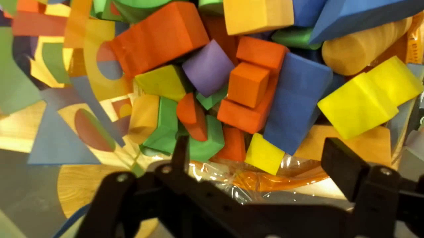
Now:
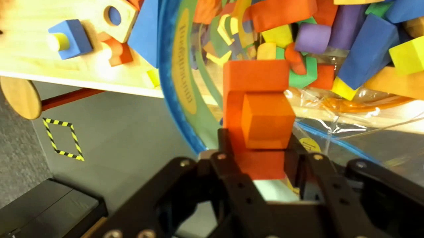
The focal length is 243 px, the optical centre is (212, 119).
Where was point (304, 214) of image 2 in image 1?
on the gripper
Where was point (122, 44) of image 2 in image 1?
out of view
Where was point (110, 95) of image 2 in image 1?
out of view
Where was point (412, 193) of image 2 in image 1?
on the gripper
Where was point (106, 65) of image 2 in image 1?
out of view
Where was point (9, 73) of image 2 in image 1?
out of view
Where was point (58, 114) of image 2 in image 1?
out of view
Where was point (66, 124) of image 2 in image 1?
out of view
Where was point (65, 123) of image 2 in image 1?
out of view
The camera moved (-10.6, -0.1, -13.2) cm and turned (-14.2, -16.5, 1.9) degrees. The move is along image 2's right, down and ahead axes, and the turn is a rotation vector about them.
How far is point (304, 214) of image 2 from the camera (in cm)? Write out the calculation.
Same point in image 1: it moves with the camera, so can't triangulate
Estimated depth ≈ 8.9 cm
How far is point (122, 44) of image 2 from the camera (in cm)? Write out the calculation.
Same point in image 1: out of view, so can't triangulate
Estimated depth ≈ 51.9 cm
